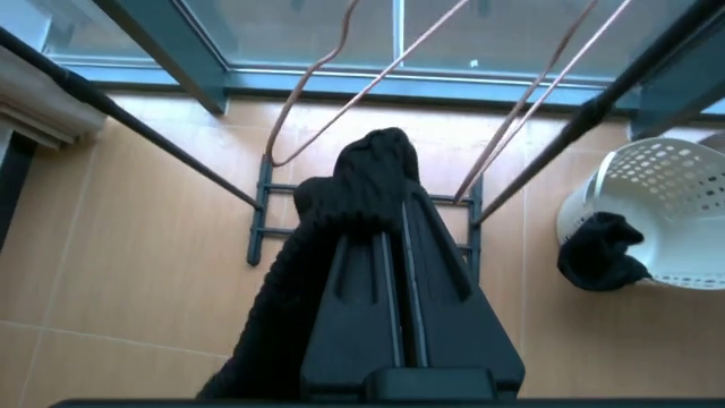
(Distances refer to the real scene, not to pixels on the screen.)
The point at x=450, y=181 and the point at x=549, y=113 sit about 0.5 meters from each other.
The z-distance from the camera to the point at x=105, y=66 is 1.5 meters.
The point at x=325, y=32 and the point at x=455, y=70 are 0.5 meters apart.
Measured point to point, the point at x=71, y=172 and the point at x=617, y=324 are 2.1 meters apart.
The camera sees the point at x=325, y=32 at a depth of 1.2 meters.
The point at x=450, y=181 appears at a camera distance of 1.3 meters.
